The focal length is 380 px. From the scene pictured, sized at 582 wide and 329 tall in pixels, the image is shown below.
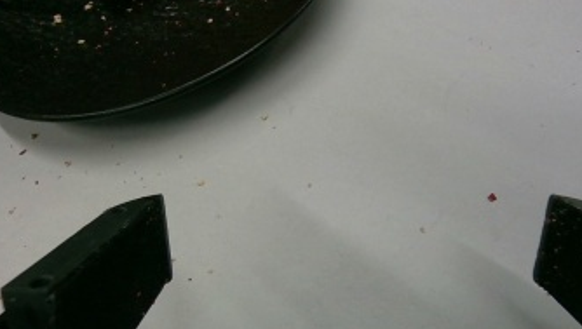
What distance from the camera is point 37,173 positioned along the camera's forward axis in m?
0.18

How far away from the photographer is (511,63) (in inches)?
6.08

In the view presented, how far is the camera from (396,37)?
179mm

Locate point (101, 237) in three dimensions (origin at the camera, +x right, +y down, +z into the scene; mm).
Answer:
(-34, 13, 70)

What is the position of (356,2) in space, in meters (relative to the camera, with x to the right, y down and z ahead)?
(0.035, -0.085, 0.201)

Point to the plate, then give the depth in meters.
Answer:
(122,49), 0.203 meters

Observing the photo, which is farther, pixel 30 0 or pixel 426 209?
pixel 30 0

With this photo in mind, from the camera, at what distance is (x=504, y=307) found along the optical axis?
0.10 m

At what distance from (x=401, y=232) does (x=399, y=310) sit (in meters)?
0.03

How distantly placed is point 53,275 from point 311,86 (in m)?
0.13

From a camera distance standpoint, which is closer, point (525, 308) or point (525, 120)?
point (525, 308)

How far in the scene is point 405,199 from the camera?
0.13 meters

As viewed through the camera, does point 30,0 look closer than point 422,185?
No

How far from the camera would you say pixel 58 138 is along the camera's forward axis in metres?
0.19

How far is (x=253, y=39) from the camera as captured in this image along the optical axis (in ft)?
0.55

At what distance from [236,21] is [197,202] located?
0.10 meters

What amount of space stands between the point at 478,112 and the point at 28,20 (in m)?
0.25

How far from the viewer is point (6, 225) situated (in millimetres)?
166
